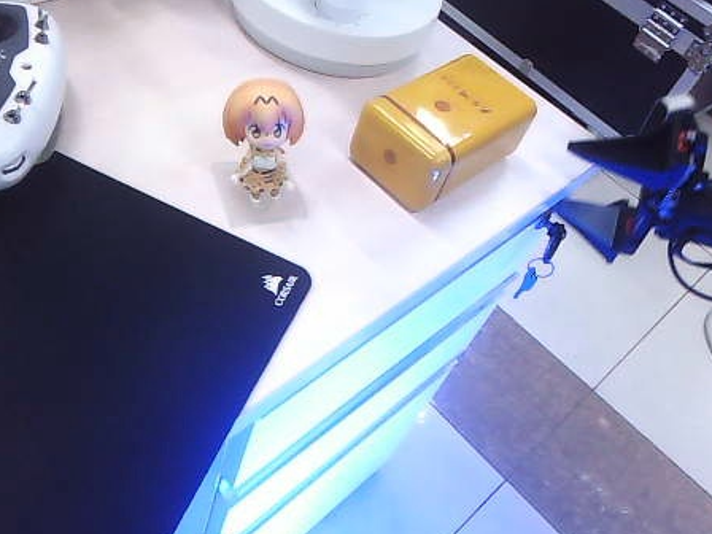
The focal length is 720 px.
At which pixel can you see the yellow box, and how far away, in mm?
(442, 131), 553 mm

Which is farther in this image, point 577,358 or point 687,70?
point 687,70

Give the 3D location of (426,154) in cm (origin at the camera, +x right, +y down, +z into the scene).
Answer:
(5.2, -8.3, 53.8)

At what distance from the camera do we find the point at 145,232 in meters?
0.493

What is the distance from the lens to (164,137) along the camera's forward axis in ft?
1.839

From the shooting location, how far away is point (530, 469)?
1319 millimetres

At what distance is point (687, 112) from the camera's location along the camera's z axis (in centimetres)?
66.2

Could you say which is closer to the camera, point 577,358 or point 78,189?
point 78,189

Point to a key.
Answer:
(537, 269)

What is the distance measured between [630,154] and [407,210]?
0.657 ft

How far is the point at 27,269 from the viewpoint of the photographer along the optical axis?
17.74 inches

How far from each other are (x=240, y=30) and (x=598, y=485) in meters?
1.056

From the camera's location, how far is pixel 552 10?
70.87 inches

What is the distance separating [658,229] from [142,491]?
48.8 cm

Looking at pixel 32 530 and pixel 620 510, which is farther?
pixel 620 510

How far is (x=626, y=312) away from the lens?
1.622 metres

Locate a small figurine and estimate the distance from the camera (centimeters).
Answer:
(261, 137), 48.3 centimeters

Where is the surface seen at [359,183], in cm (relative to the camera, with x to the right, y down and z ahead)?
(0.3, -6.8, 58.3)

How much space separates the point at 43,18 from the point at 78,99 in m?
0.068

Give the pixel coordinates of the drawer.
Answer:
(379, 402)

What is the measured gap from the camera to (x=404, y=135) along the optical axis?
1.786 ft
